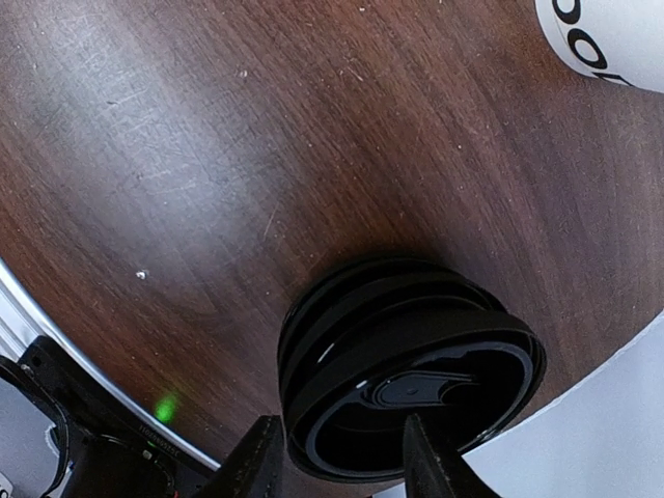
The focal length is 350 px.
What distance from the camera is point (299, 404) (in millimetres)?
94

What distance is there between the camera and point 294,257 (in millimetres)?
146

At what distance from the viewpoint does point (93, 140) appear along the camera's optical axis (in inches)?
4.70

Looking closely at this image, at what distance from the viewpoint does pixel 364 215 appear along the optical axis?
5.52 inches

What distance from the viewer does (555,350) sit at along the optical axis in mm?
180

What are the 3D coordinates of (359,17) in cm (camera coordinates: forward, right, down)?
(11.1, 0.8, -8.4)

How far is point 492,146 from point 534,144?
22mm

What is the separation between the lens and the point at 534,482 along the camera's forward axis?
0.693ft

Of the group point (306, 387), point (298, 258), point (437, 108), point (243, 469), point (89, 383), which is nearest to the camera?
point (243, 469)

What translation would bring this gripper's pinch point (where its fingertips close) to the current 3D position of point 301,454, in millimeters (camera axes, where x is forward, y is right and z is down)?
(7, -13, 12)

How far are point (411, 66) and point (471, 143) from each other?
3.9 centimetres

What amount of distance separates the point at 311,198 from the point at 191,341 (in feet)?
0.306

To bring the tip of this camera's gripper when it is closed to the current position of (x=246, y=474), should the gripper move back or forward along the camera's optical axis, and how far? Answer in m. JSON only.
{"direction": "back", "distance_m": 0.029}

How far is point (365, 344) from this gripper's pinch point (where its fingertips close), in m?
0.028

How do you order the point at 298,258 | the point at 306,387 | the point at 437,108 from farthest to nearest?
the point at 298,258, the point at 437,108, the point at 306,387

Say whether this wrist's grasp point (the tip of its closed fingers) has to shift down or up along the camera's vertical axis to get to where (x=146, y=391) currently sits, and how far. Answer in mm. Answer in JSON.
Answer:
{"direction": "down", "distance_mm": 30}

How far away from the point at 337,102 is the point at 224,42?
4.9 cm

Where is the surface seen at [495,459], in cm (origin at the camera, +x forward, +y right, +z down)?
(25.2, 14.1, 18.9)

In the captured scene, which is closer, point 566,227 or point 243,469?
point 243,469

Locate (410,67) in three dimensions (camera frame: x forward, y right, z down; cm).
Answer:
(11.9, 2.7, -6.7)

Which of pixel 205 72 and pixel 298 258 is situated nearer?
pixel 205 72

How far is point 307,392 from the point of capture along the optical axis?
9.5 cm

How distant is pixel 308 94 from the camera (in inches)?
4.77

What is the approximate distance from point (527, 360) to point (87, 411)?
0.248 meters

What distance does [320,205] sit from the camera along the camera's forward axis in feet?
0.452

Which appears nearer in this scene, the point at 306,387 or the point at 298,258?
the point at 306,387

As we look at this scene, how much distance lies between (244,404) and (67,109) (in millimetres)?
172
